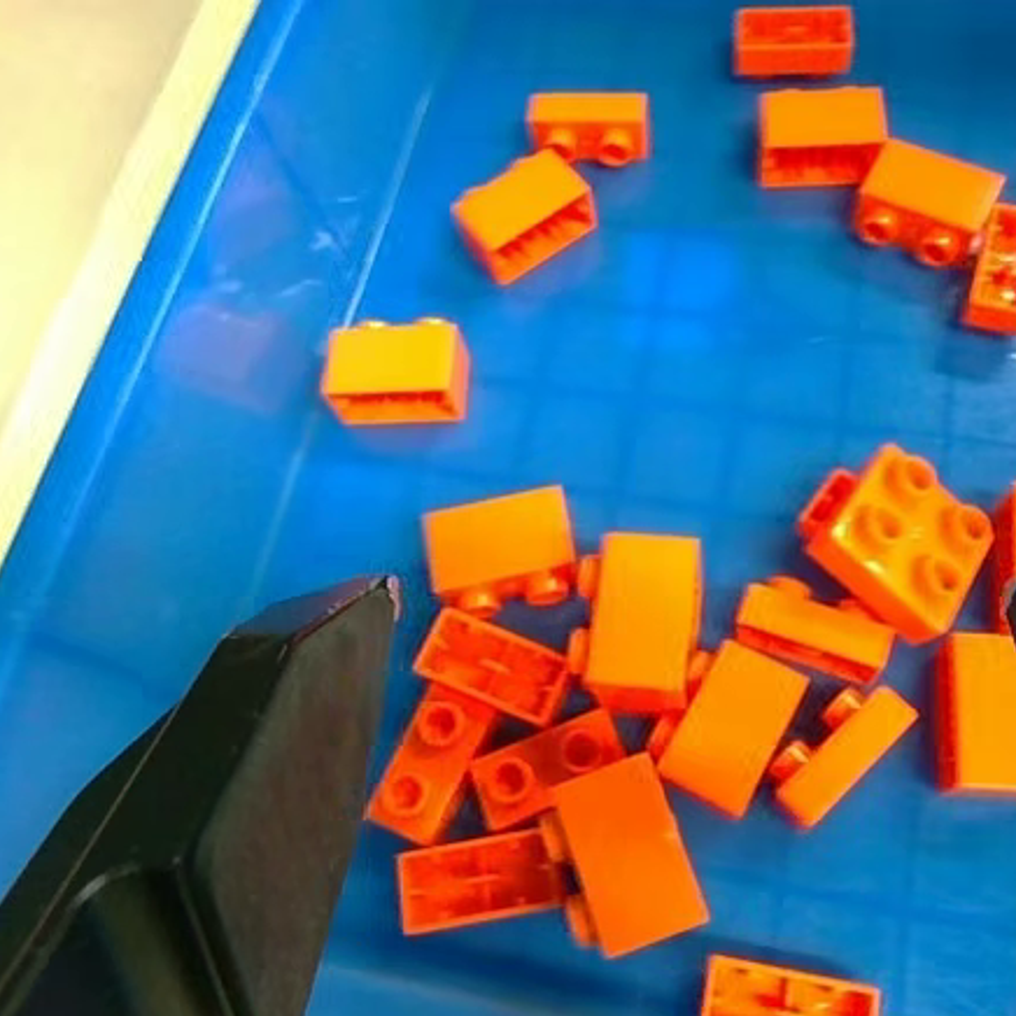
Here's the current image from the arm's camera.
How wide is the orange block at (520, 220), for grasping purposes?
~3.2 cm
